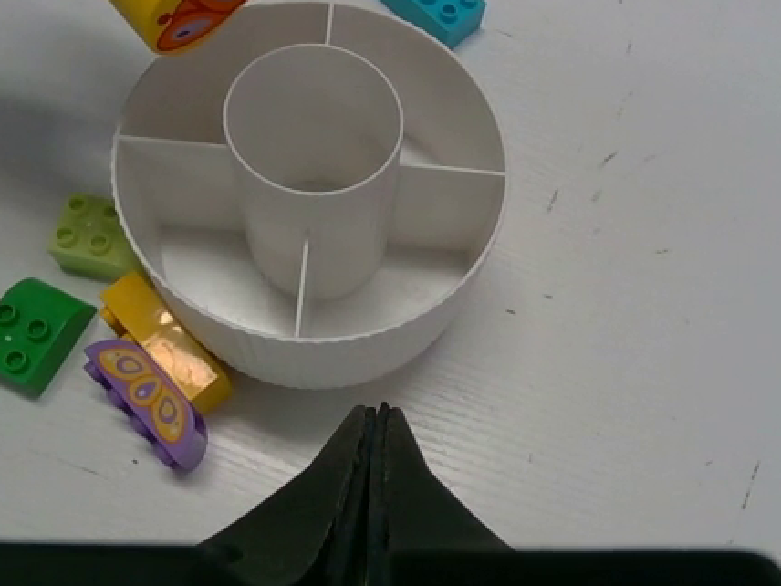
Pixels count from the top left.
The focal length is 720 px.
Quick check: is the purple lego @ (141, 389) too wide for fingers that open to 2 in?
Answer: no
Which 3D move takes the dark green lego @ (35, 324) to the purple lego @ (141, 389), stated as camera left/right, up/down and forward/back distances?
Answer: right 2.1 in, down 1.1 in, back 0.7 in
